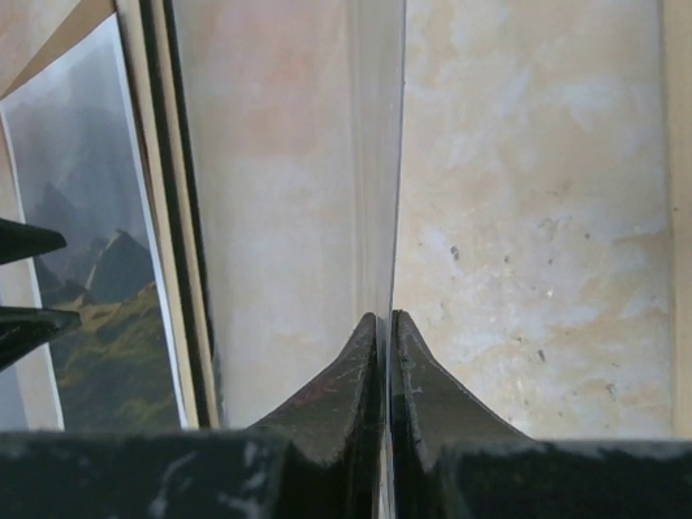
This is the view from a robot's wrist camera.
**Work out whether point (572, 156) or point (422, 171) is the more distant one.**
point (422, 171)

**Depth of point (302, 168) from the viewer (cm)? No need to be exact.**
31

**What distance is point (402, 66) from the camera at (cm)? No need to be exact.**
25

**Can you estimate how far point (661, 18) is from point (422, 171) (cm)? No need to be exact.**
11

**Can you tell how far point (406, 226) is from the camera (cm)? No need to be exact.**
26

**Can you tell how far point (661, 18) is from the camera (cm)? No need to be exact.**
17

**For this image, determine the depth of point (653, 223). Answer in cm. No need to be exact.**
18

